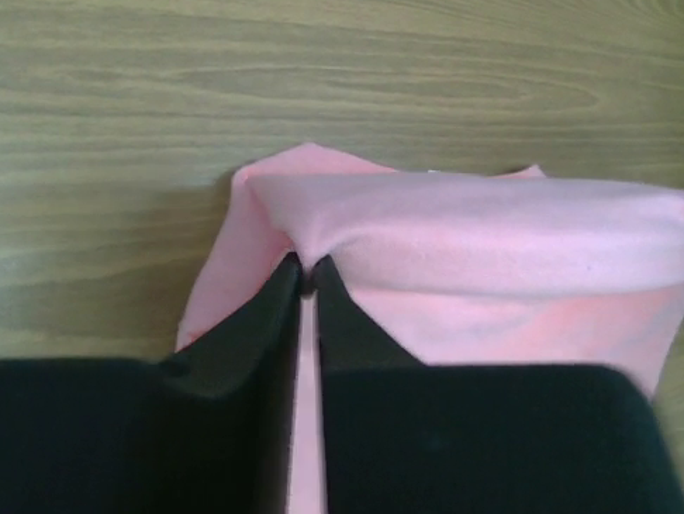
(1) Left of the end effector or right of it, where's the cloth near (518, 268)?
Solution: Confirmed: right.
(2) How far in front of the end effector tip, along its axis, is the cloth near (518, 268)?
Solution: Roughly 22 mm ahead of the tips.
